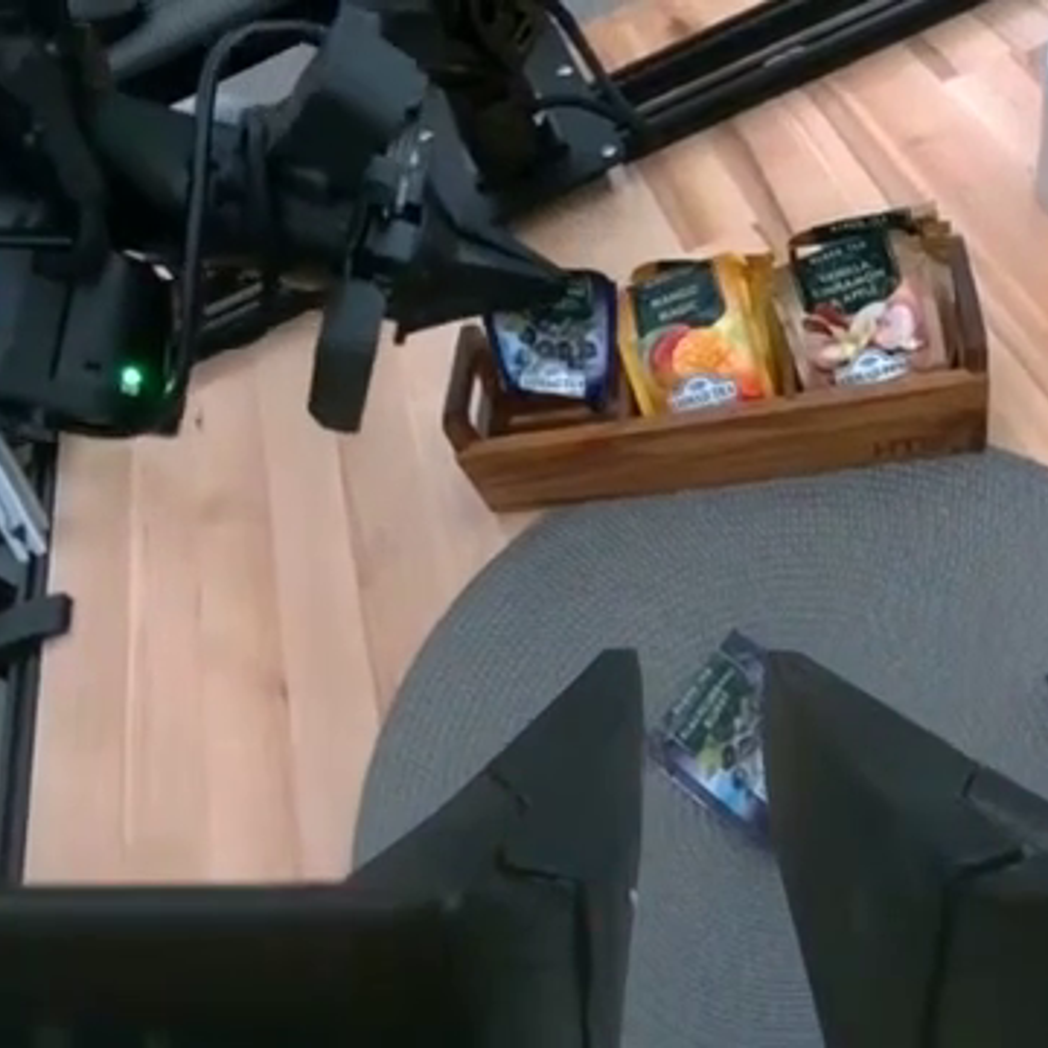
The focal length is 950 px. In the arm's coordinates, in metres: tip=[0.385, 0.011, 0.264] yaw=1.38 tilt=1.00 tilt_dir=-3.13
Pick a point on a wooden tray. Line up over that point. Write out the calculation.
Wooden tray: at (545, 452)
Going straight down, the gripper lands at: (886, 1014)
Error right in the image ≈ -0.117 m
Error up in the image ≈ 0.237 m
Image right, in the arm's axes = (cos(yaw), sin(yaw)) = (cos(1.38), sin(1.38)) = (0.190, 0.982)
Image up, in the arm's axes = (-sin(yaw), cos(yaw)) = (-0.982, 0.190)
Move = error right × image right + error up × image up = -0.117 × (0.190, 0.982) + 0.237 × (-0.982, 0.190) = (-0.255, -0.070) m
Target = tip + move = (0.385, 0.011) + (-0.255, -0.070) = (0.130, -0.059) m
Length of the move = √((-0.255)² + (-0.070)²) = 0.264 m
Lined up to begin with (within 0.02 m)? 0.264 ≥ 0.02, so no
